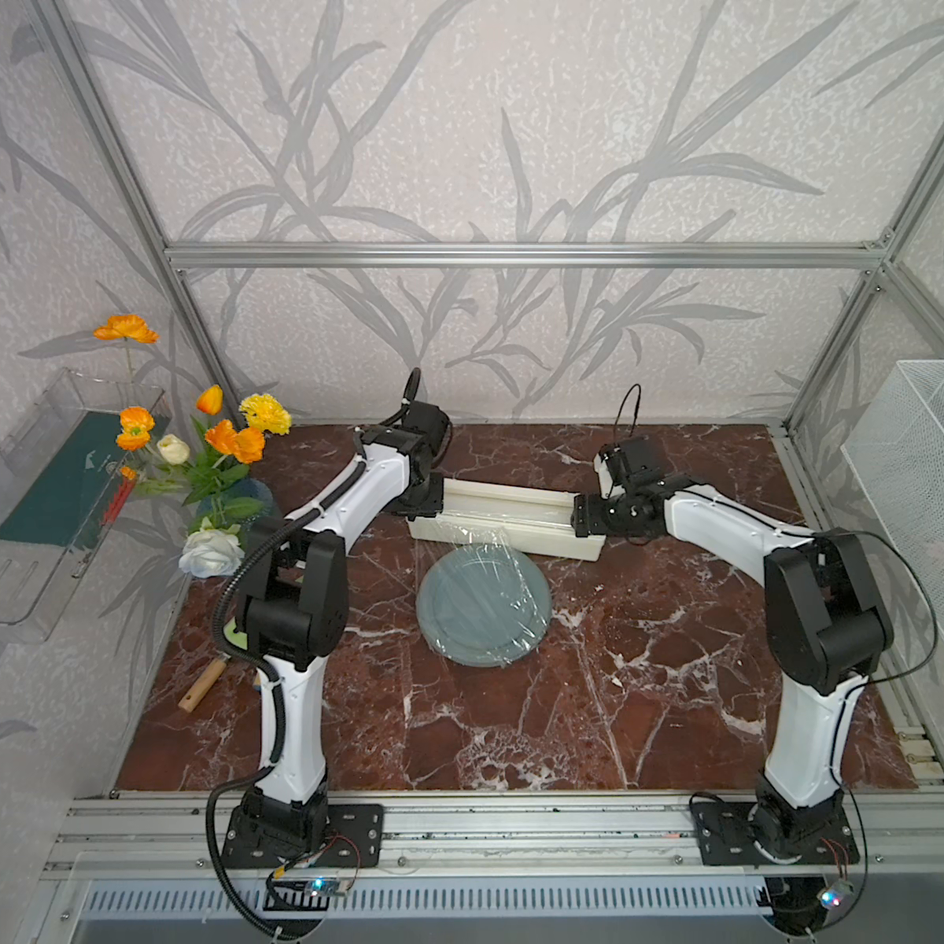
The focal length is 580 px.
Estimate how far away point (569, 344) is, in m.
1.13
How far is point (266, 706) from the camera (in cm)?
59.7
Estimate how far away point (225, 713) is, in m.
0.85
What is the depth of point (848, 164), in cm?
87.5
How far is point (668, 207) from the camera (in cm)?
92.4
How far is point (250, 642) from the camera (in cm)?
56.9
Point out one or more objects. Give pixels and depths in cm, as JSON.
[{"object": "flower bouquet in glass vase", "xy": [217, 477], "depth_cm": 85.4}, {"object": "red pen", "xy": [122, 495], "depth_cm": 70.8}, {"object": "green garden fork wooden handle", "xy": [210, 674], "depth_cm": 86.8}]
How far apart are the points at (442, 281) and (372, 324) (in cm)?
16.5
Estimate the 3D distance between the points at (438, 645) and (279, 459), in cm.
53.4
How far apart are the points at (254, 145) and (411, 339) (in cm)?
39.8
